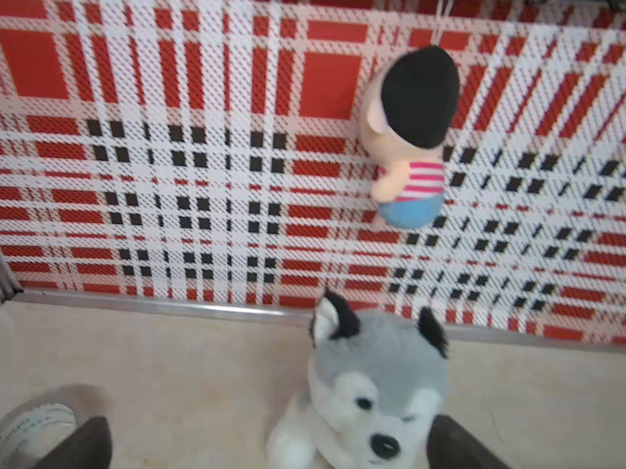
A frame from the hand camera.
The distance of the surface at (286, 262) from the surface at (278, 60) is about eleven inches.
Looking through the camera, the surface at (412, 125) is about thirteen inches away.
From the lens, the surface at (389, 412) is about ten inches away.
The real-world distance between the surface at (412, 125) and the surface at (403, 394) is approximately nine inches.
Going straight from the surface at (389, 412) to the surface at (356, 201) covers twelve inches.
Comparing the surface at (278, 60) and the surface at (286, 262), the smaller distance from the camera belongs to the surface at (278, 60).
Judging by eye, the surface at (356, 201) is twenty inches from the camera.
